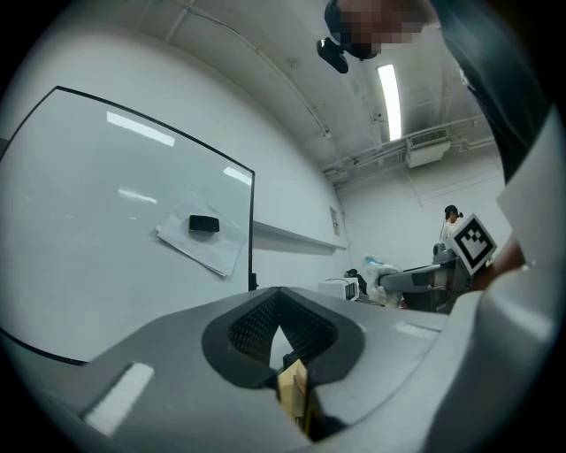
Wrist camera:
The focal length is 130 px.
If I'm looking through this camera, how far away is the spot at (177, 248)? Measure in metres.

Looks like 0.38 metres.

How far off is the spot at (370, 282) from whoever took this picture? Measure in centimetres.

Somewhere near 19 centimetres.

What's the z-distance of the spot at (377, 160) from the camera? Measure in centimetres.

240 centimetres or so.

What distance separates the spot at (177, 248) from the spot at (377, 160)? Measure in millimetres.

About 3512 millimetres, straight-line.

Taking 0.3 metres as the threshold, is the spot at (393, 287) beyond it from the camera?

No.

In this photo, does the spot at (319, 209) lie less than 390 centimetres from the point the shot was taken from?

Yes.

